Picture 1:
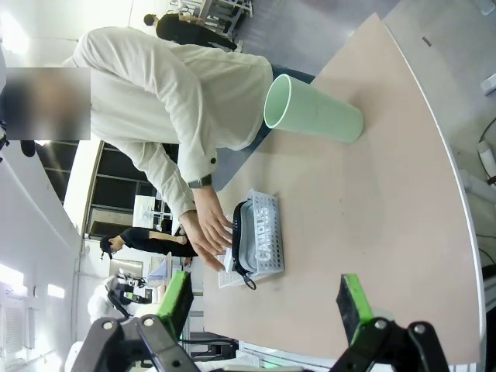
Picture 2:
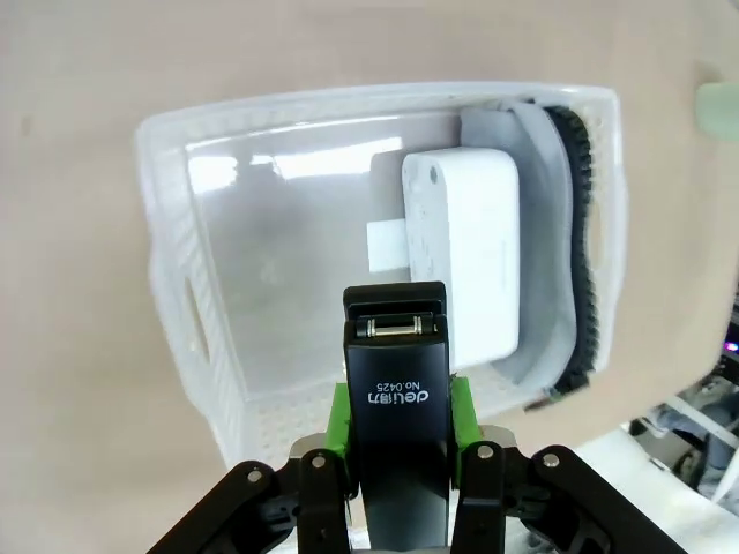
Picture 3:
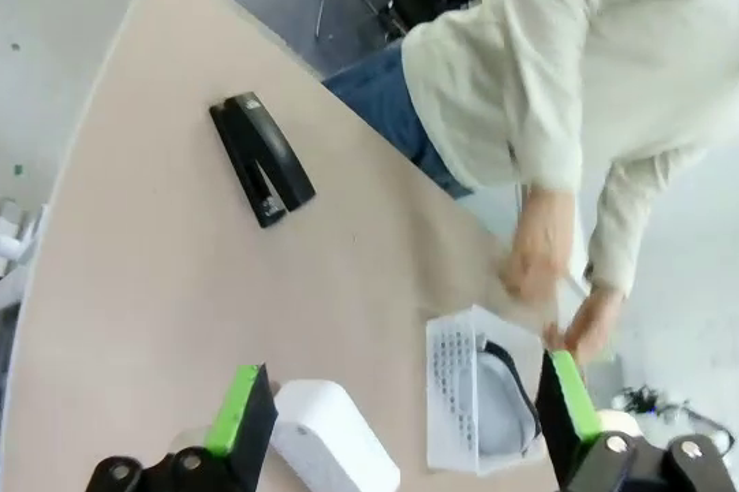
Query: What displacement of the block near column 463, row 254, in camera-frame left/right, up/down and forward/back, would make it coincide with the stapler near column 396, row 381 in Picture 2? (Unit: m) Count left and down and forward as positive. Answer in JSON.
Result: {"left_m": 0.042, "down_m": 0.048, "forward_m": -0.113}
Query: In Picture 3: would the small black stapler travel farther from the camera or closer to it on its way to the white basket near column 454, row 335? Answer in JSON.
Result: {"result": "farther"}
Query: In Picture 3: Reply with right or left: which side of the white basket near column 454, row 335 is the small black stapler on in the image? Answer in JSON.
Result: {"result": "left"}
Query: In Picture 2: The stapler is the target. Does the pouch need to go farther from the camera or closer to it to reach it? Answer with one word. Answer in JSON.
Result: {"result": "closer"}
